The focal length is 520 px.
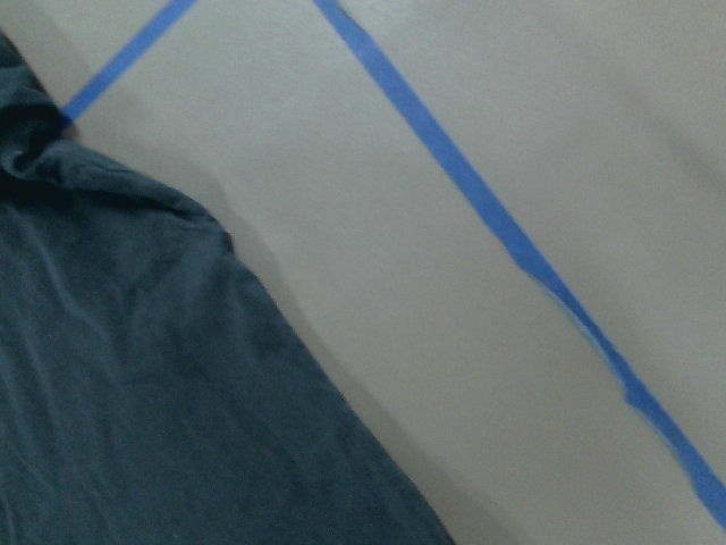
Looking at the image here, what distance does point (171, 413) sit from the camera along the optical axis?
0.237 meters

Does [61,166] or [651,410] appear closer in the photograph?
[651,410]

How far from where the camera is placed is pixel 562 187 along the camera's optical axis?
20.3 centimetres

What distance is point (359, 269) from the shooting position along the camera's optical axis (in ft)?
0.728

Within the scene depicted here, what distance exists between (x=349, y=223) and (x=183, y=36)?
11.9 centimetres

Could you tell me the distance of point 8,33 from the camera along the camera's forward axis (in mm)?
266

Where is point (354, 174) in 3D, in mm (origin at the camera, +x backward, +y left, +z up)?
(-223, 4, 41)

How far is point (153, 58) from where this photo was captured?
0.246 meters

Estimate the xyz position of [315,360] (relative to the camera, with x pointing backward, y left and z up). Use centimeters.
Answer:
(-22.6, 2.1, -3.9)

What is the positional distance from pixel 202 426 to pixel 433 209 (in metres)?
0.140

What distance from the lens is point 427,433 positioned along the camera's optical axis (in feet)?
0.704

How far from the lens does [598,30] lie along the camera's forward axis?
0.659 ft

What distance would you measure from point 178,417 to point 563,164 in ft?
0.644

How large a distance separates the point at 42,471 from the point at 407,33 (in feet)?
0.867

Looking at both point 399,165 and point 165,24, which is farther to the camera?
point 165,24

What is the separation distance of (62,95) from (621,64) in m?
0.253

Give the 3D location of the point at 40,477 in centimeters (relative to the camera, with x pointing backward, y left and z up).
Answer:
(-25.3, 15.7, -10.0)

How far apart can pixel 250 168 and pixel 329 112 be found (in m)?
0.043

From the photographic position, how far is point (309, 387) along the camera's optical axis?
22.5 cm

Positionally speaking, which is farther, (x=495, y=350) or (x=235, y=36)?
(x=235, y=36)

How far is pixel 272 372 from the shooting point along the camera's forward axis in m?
0.228
